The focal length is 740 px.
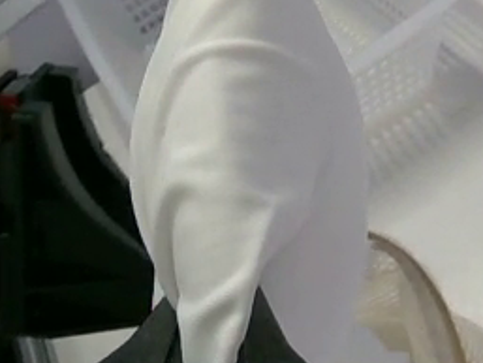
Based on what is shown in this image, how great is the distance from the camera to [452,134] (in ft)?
1.873

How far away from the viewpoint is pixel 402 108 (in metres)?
0.600

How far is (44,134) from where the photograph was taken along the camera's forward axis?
0.945 ft

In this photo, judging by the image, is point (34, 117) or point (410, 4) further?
point (410, 4)

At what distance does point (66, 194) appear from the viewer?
0.295m

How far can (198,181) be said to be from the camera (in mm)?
120

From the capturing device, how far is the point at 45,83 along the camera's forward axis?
0.329 m

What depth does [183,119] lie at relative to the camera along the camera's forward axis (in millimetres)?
124

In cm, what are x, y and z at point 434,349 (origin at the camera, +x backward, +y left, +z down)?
(-35.6, -9.4, 8.1)

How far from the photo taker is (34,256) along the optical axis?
30.2 cm

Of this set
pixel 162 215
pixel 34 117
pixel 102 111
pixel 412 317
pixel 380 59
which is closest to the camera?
pixel 162 215

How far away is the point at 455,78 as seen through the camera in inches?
23.85

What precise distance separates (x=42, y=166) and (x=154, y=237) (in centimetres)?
17.9

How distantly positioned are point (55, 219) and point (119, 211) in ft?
0.191

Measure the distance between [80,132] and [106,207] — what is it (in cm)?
3.8

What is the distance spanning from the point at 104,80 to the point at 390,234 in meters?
0.261

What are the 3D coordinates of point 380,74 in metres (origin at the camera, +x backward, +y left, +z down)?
(-0.534, -0.100, -0.077)

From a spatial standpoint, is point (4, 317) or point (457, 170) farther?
point (457, 170)

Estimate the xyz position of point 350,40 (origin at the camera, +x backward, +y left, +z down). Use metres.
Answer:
(-0.670, -0.098, -0.127)

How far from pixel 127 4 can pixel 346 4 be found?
229 millimetres

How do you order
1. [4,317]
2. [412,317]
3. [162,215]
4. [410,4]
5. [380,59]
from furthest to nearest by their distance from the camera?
[410,4] → [380,59] → [412,317] → [4,317] → [162,215]

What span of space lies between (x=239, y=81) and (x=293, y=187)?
2.0cm

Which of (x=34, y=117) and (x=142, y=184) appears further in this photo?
(x=34, y=117)
